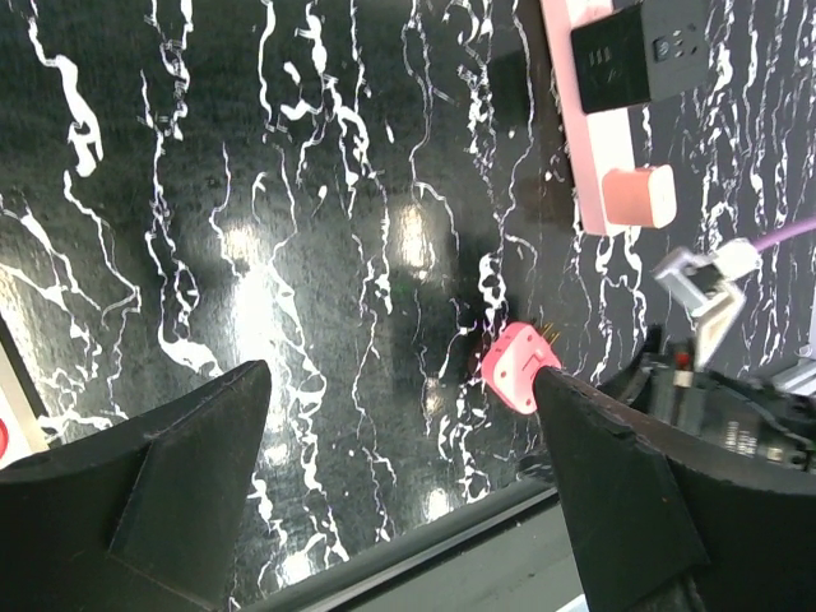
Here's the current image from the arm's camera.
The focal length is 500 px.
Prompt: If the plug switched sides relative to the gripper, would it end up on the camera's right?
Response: no

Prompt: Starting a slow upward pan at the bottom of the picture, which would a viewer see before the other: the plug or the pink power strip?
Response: the plug

